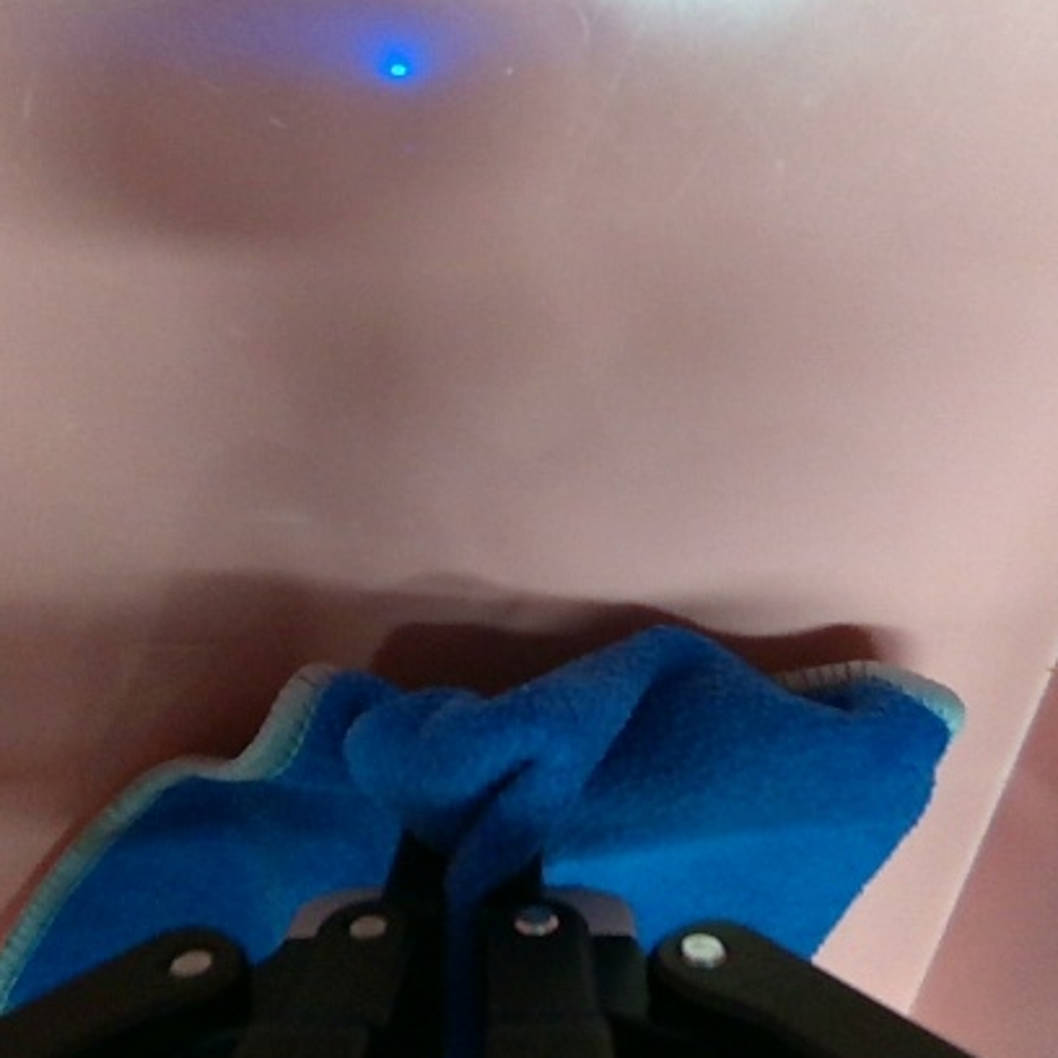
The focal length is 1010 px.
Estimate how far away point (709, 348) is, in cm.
15.5
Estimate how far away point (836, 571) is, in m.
0.176
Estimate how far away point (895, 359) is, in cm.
15.9
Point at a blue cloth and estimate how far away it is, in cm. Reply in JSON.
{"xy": [680, 781], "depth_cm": 14.5}
